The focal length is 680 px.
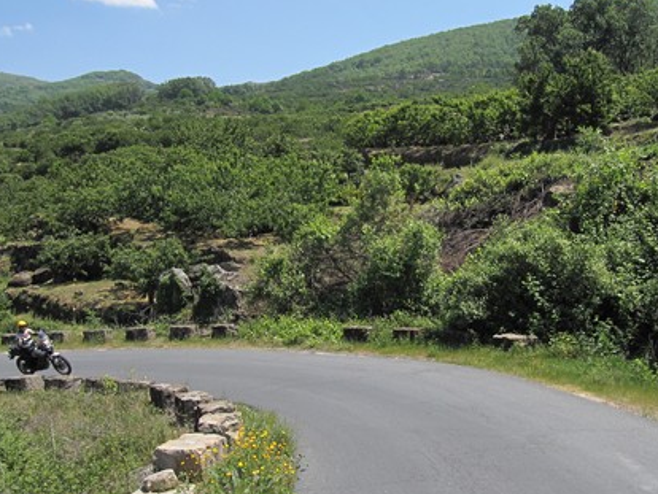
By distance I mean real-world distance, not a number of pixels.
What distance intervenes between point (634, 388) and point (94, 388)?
35.2ft

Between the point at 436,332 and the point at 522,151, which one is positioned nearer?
the point at 436,332

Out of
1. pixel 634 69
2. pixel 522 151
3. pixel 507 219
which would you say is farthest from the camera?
pixel 634 69

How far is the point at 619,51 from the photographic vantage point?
7052cm

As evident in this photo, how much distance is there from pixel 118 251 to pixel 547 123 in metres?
23.6

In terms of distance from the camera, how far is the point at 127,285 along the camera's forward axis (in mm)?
30645

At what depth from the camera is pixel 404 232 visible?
19.1 m

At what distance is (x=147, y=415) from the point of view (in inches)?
461

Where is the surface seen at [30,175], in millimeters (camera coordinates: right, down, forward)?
(-28276, -6772, 64513)

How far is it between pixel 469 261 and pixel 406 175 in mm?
14328

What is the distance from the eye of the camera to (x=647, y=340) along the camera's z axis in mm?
12472

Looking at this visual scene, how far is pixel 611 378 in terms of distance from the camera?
10.7m

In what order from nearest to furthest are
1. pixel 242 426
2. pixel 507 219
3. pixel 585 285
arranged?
1. pixel 242 426
2. pixel 585 285
3. pixel 507 219

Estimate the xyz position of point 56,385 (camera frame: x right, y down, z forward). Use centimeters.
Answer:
(-619, 314, 1531)

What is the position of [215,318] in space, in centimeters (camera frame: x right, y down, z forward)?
(-389, 245, 2317)

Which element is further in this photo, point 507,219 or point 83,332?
point 83,332

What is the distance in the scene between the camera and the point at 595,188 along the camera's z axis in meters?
16.6

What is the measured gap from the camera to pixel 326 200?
108ft

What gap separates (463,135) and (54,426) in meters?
38.1

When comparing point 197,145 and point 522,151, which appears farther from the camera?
point 197,145

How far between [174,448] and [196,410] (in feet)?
9.80

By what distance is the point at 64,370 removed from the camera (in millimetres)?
17310

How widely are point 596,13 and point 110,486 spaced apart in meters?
74.5
